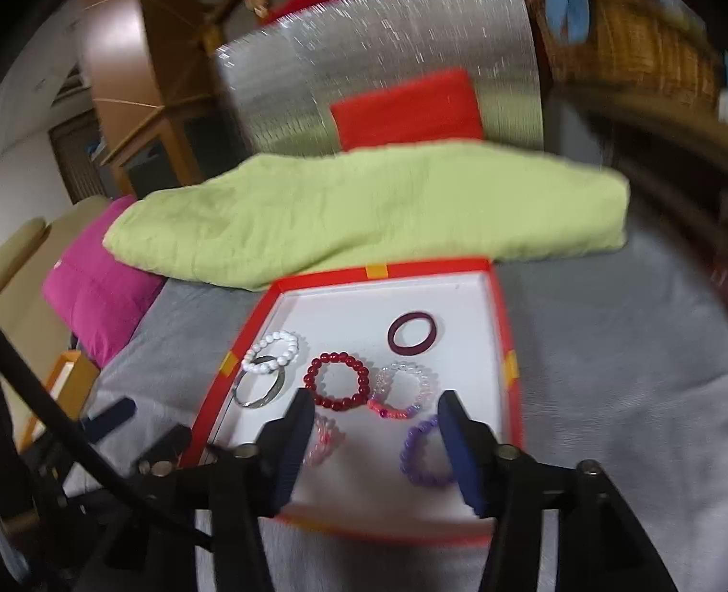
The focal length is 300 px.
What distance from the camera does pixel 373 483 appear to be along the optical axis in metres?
0.18

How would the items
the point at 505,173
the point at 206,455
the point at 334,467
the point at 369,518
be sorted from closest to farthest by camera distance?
the point at 369,518 → the point at 334,467 → the point at 206,455 → the point at 505,173

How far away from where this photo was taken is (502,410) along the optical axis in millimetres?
194

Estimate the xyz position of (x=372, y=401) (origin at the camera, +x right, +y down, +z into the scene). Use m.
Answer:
(0.006, 0.084, 0.226)

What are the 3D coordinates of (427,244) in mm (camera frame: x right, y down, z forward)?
(75, -62, 343)

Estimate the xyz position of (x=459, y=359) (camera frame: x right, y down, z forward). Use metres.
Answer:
(0.083, 0.055, 0.241)

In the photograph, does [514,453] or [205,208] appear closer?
[514,453]

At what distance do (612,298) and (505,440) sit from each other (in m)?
0.22

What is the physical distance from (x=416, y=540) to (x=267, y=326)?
285 mm

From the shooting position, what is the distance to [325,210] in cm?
39.7

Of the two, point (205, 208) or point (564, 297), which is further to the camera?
point (205, 208)

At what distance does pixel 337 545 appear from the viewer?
148mm

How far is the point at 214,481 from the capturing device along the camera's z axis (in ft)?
0.19

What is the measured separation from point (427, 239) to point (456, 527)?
299 mm

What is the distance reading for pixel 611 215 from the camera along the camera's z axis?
264 mm

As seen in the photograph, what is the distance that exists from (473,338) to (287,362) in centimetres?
18.6

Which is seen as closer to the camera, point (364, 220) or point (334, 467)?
point (334, 467)

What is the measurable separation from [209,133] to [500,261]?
101.1cm

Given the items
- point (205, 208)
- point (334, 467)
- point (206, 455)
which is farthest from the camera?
point (205, 208)

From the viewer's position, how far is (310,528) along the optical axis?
0.14 metres

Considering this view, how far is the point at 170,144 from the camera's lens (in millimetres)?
699

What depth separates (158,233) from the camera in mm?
413

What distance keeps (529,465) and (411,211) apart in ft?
1.15
